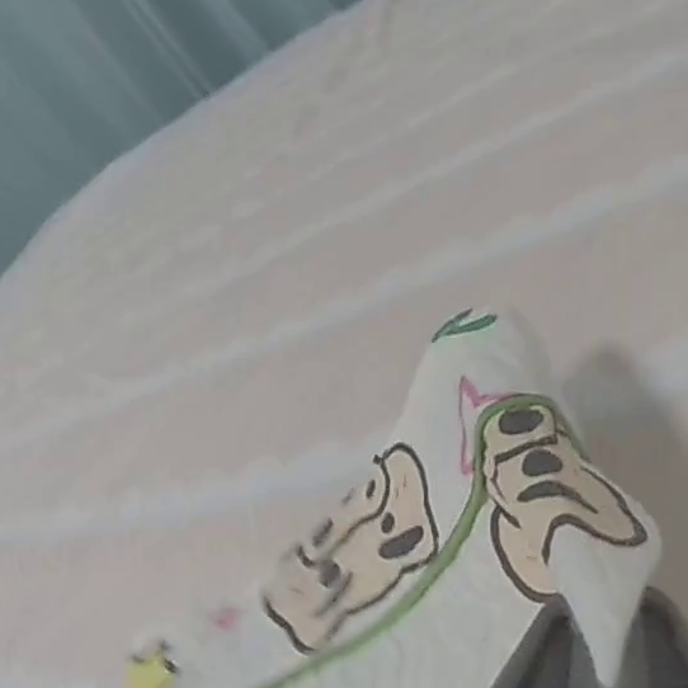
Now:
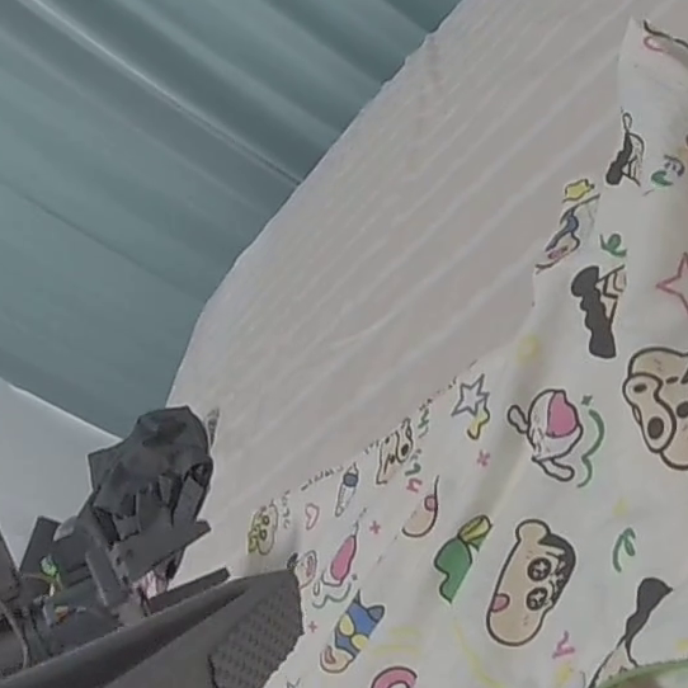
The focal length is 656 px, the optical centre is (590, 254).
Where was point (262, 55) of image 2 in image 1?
out of view
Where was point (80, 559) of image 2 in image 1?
out of view
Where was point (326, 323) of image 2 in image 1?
[102, 322]
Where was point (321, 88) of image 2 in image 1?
out of view
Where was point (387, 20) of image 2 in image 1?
out of view
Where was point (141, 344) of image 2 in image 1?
out of view
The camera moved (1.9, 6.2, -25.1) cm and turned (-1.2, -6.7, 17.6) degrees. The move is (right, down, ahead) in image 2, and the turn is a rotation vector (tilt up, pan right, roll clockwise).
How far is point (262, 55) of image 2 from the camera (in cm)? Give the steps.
In image 1: out of view, so can't triangulate
Estimated depth ≈ 149.2 cm
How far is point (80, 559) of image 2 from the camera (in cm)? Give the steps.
In image 1: out of view, so can't triangulate
Estimated depth ≈ 67.8 cm
